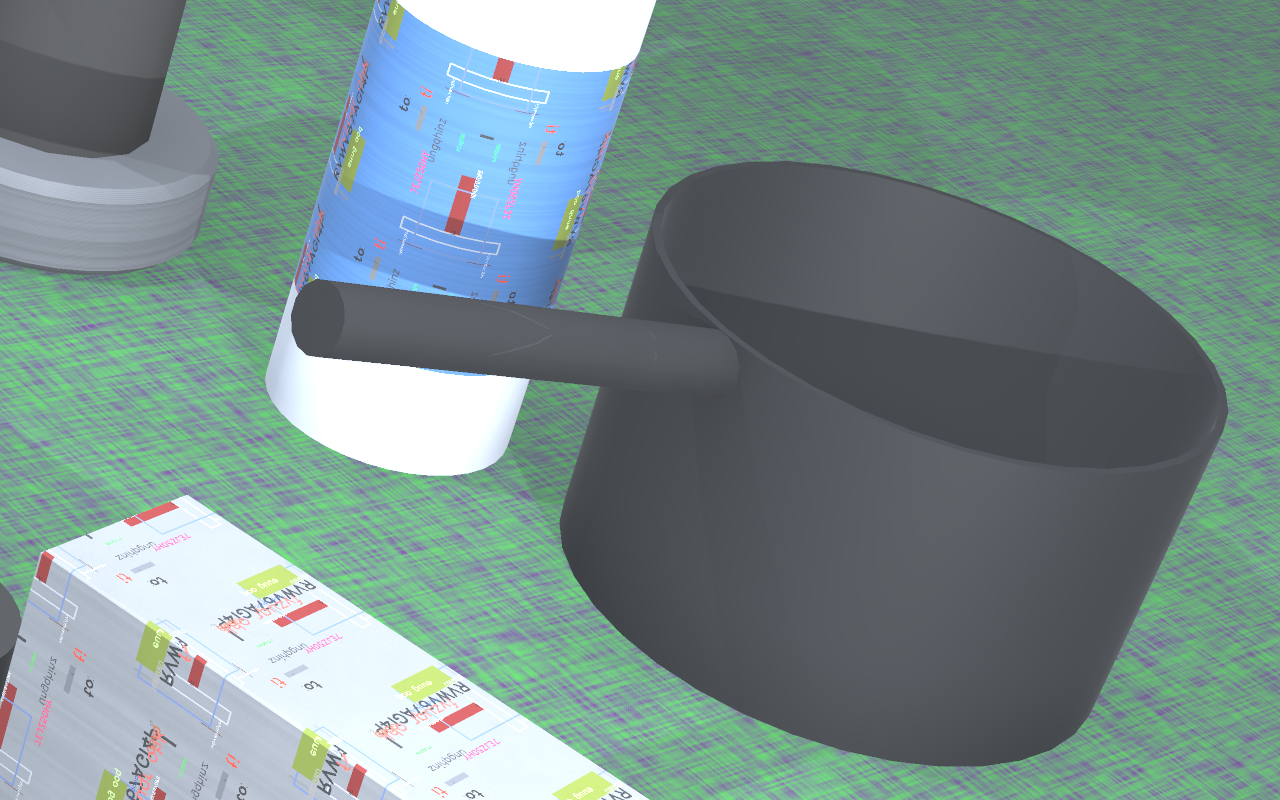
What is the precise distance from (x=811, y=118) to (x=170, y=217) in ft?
1.38

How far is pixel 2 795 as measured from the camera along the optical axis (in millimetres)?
956

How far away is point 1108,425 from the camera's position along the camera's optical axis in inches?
49.46

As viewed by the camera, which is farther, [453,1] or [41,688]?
[453,1]

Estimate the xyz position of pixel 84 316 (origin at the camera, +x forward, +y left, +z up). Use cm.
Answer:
(124.3, 19.2, 2.9)

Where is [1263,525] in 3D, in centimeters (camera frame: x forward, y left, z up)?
(138.7, -24.1, -4.8)

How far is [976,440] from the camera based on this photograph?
129.6cm

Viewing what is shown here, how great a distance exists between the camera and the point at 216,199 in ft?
4.45

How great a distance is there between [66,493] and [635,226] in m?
0.38

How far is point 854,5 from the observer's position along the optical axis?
176.1 centimetres

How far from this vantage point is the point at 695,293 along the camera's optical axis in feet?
4.11

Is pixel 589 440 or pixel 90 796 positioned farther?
pixel 589 440

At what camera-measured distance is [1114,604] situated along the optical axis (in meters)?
1.16

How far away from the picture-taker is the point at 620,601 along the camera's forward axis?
3.825 feet

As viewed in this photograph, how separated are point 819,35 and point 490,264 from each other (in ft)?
1.83

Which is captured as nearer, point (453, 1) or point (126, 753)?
point (126, 753)

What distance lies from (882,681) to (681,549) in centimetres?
7.6

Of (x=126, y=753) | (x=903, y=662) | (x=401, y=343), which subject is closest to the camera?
(x=126, y=753)

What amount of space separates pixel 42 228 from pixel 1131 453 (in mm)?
387

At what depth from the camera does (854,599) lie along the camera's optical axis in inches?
44.09

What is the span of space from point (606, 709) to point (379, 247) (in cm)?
17.5

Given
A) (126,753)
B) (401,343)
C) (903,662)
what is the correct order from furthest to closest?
(903,662) → (401,343) → (126,753)

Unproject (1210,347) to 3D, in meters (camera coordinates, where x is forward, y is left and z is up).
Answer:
(1.524, -0.242, 0.022)
